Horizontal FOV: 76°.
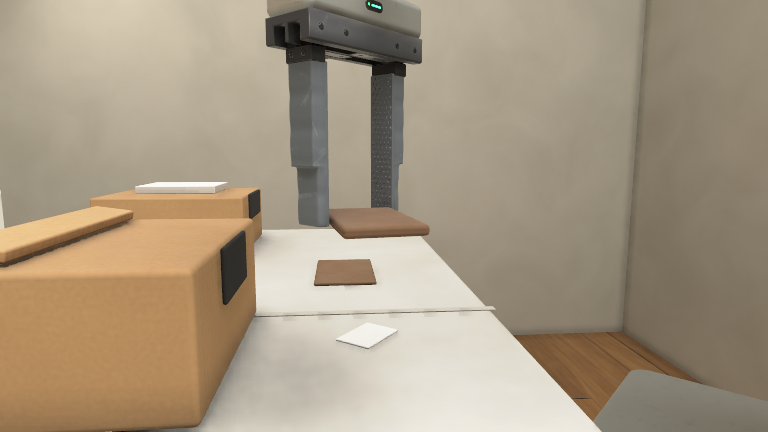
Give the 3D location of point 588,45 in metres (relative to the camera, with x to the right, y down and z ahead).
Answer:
(0.984, -0.821, 2.361)

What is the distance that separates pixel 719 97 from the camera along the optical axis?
191.0 centimetres

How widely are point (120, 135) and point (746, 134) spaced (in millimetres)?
2552

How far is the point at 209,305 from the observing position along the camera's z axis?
453 millimetres

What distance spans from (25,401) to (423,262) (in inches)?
28.91

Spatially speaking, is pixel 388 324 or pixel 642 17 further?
pixel 642 17

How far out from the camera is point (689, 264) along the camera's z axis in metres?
2.083

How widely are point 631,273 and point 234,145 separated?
2.061 m

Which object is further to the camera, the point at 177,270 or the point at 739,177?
the point at 739,177

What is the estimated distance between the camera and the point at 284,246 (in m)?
1.191

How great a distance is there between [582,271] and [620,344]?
39.1cm

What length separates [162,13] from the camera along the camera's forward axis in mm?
2168

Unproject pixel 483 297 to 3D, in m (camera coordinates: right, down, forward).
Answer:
(0.505, 0.414, 2.490)

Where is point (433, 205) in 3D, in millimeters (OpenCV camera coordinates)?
(242, -51, 2400)

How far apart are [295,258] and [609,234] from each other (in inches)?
77.60

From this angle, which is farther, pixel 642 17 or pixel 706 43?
pixel 642 17

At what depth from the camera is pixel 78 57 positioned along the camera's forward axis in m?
2.161

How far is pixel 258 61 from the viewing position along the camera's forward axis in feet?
7.326

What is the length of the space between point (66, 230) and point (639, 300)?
2.537 m

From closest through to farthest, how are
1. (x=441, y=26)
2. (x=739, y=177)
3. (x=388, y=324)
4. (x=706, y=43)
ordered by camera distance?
(x=388, y=324) → (x=739, y=177) → (x=706, y=43) → (x=441, y=26)

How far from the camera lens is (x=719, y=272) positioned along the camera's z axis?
191.9 centimetres

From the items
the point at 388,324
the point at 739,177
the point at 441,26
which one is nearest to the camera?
the point at 388,324

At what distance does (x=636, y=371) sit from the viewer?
0.836 m
